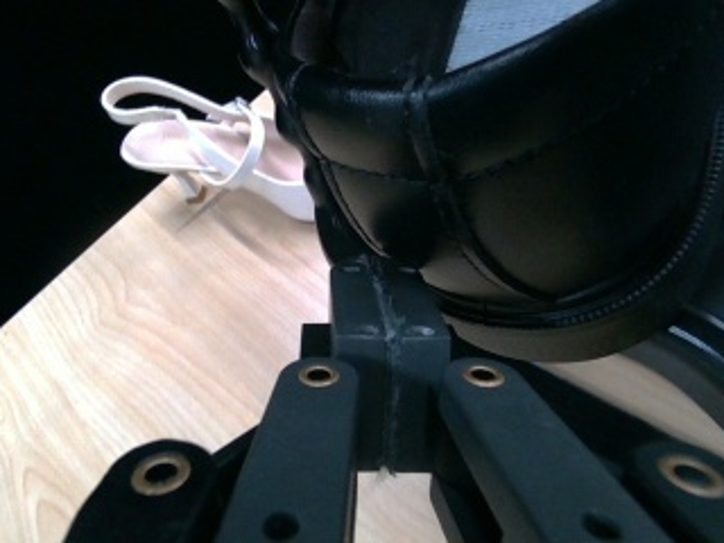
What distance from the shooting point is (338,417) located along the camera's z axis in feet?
0.21

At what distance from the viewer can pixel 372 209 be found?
11.3 centimetres

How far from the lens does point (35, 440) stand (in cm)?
31.2

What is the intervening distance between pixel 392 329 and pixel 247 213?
317 millimetres

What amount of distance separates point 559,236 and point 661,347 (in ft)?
0.17

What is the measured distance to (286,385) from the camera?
0.229 ft

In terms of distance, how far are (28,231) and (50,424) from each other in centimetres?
61.8

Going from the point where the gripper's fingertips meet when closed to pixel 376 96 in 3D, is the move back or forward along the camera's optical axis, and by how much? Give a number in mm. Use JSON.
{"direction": "back", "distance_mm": 25}

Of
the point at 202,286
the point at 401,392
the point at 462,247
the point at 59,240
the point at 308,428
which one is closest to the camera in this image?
the point at 308,428

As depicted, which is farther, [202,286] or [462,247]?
[202,286]

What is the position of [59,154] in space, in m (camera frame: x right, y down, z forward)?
(-0.512, -0.197, 0.797)

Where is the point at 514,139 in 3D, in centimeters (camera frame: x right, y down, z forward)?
(2.5, -2.2, 8.3)

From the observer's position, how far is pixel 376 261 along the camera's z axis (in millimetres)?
120

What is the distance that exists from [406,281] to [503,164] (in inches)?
1.16

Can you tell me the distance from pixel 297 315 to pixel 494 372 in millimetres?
243

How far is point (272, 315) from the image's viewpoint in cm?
31.6

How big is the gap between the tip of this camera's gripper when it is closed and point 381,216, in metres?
0.02

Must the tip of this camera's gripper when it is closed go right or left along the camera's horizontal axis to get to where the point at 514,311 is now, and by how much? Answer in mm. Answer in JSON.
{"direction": "right", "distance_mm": 36}

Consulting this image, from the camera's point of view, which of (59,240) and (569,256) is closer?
(569,256)

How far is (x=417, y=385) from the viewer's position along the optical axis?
8.1 centimetres

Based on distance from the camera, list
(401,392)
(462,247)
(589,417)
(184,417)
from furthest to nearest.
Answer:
(184,417) > (589,417) > (462,247) > (401,392)

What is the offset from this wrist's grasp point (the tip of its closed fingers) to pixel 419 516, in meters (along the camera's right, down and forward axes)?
(0.024, 0.106, 0.113)

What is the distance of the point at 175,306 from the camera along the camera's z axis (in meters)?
0.34

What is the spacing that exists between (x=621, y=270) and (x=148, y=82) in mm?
335

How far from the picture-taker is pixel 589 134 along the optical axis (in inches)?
3.26

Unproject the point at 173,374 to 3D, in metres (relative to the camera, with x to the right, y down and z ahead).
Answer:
(-0.123, 0.067, 0.311)

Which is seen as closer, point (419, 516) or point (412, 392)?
point (412, 392)
